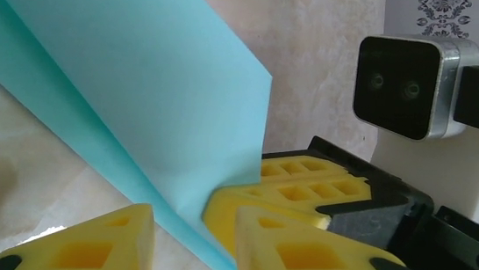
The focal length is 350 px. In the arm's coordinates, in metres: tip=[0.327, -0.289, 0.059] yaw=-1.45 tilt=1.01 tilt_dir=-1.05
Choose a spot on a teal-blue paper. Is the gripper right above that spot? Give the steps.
Teal-blue paper: pixel (177, 88)
Where the gripper would land: (92, 186)
Gap right in the picture ≈ 0.006 m
Gap up in the picture ≈ 0.035 m
Picture right, in the arm's axes = (cos(yaw), sin(yaw)) = (cos(-1.45), sin(-1.45)) = (0.121, -0.993)
Picture up, in the arm's axes = (-sin(yaw), cos(yaw)) = (0.993, 0.121)
Move = gap right · picture right + gap up · picture up = 0.006 · (0.121, -0.993) + 0.035 · (0.993, 0.121) = (0.035, -0.002) m
Goal = tip + move = (0.327, -0.289) + (0.035, -0.002) = (0.362, -0.291) m
Distance to move = √(0.035² + (-0.002)²) = 0.035 m
Lined up (within 0.02 m)? 0.035 ≥ 0.02, so no
